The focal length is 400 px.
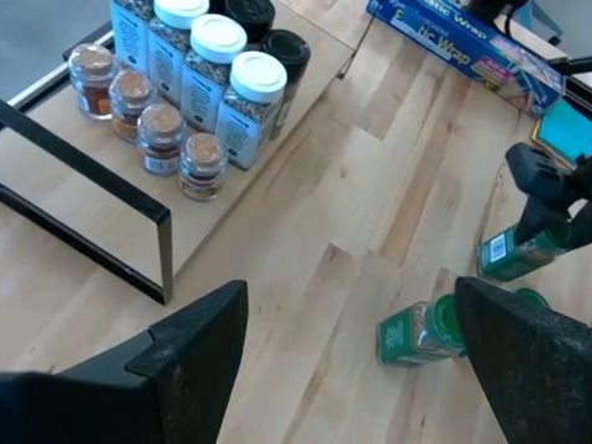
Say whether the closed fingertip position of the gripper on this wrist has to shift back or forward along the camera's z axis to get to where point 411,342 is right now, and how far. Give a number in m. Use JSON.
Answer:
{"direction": "forward", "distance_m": 0.233}

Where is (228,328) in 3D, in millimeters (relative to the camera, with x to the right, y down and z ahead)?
(-15, 23, 88)

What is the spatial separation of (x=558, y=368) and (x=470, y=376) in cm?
40.9

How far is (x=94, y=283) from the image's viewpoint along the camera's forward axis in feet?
1.195

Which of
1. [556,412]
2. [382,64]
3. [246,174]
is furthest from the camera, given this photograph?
[382,64]

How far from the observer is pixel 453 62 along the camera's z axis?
0.667 meters

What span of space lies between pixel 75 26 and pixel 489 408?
184.5cm

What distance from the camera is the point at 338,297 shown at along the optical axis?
0.421 metres

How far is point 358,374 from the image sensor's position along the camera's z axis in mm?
389

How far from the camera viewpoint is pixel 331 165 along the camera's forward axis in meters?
0.499

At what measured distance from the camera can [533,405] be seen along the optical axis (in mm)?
72

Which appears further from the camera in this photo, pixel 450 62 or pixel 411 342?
pixel 450 62

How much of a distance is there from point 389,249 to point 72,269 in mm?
327

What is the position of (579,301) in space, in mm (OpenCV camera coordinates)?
(376, 106, 511)

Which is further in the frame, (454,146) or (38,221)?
(454,146)

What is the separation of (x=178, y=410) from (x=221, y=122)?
323 mm

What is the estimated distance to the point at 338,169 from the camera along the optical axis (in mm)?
500

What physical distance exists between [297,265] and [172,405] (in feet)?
1.188

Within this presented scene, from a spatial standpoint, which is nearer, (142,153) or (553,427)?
(553,427)

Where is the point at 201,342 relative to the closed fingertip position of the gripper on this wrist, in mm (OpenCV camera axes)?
(-32, 2, -35)

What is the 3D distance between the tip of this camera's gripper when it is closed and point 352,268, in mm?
338

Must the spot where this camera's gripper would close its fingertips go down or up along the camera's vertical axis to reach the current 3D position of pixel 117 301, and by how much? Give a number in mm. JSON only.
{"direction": "down", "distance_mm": 51}

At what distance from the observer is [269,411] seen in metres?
0.353

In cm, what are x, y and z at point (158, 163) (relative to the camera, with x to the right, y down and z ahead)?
(-12.0, -5.2, 35.6)

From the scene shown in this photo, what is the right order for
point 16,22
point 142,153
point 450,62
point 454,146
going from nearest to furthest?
point 142,153
point 454,146
point 450,62
point 16,22

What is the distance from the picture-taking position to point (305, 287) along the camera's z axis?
416 millimetres

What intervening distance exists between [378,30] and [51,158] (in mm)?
533
